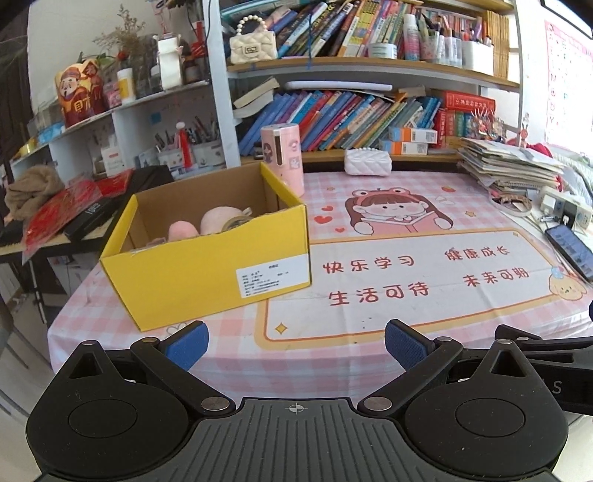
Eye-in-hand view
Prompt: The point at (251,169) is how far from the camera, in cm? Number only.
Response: 46.0

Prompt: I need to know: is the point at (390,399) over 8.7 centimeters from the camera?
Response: No.

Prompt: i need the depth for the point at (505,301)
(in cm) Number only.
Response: 29.8

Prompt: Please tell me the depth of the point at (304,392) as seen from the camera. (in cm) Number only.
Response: 30.5

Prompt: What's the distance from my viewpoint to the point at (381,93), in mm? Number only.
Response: 702

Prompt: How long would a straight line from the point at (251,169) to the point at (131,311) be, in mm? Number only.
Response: 301

